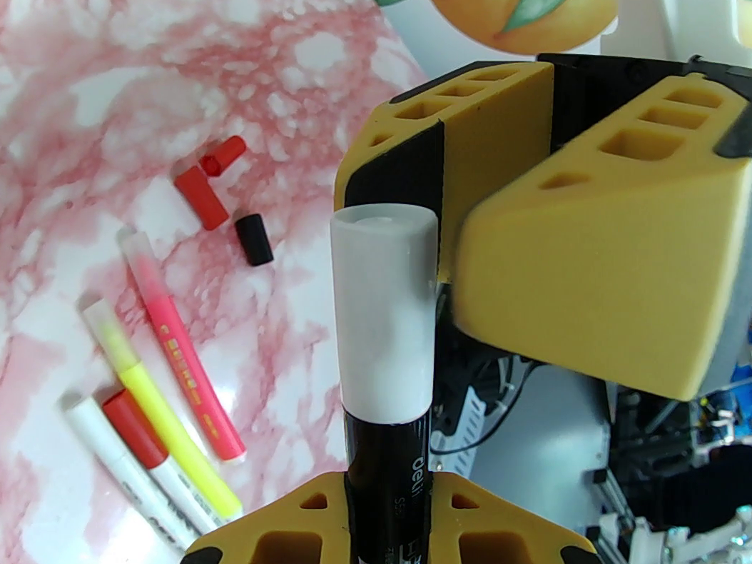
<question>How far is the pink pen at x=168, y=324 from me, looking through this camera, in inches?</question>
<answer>8.8</answer>
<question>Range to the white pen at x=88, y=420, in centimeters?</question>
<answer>17.4</answer>
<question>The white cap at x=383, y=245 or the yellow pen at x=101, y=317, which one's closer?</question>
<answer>white cap</answer>
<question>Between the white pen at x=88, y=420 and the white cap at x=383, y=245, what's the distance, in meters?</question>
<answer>0.189</answer>
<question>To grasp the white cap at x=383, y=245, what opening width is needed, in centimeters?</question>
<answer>1.4</answer>
